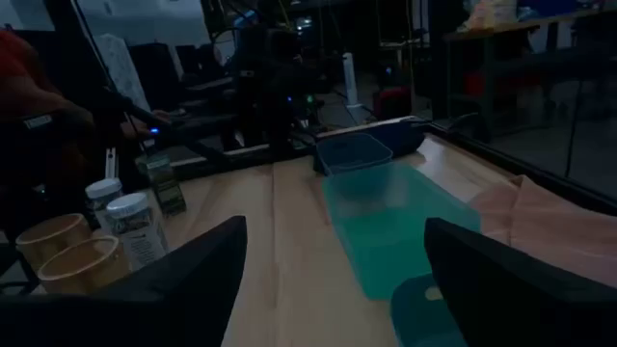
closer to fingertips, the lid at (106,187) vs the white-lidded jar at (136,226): the white-lidded jar
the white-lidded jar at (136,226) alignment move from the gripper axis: 0.217 m to the left and 0.131 m down
